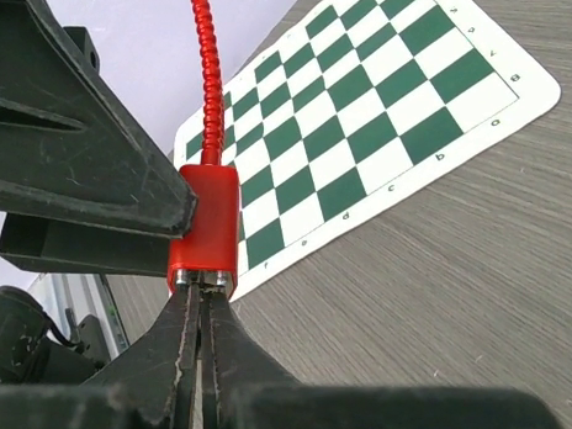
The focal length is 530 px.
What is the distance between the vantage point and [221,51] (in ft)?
2.36

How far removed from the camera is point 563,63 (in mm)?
355

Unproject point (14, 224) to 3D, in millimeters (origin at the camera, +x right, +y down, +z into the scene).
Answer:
(-95, 3, 176)

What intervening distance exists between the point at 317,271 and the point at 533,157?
0.15 m

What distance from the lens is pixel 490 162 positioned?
346mm

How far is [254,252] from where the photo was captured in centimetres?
44.0

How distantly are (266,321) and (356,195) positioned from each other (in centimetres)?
11.3

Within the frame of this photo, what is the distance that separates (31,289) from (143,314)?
31.3 centimetres

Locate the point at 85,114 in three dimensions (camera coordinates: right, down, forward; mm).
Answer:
(-52, -26, 133)

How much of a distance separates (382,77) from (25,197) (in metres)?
0.39

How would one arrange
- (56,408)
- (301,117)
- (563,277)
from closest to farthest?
(56,408), (563,277), (301,117)

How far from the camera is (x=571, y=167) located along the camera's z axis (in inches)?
12.22

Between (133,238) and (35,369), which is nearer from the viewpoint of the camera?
(133,238)

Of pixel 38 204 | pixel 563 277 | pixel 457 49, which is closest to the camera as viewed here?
pixel 38 204

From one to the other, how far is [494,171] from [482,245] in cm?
5.1

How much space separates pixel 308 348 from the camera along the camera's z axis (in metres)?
0.35

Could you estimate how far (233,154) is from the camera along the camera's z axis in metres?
0.55

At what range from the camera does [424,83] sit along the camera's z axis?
0.42 metres

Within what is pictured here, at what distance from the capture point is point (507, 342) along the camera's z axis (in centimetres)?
27.5

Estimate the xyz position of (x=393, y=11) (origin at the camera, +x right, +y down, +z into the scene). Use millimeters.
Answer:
(95, -183, 509)

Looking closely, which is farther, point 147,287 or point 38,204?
point 147,287

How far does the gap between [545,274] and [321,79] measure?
30.5 cm

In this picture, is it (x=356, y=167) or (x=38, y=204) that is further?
(x=356, y=167)
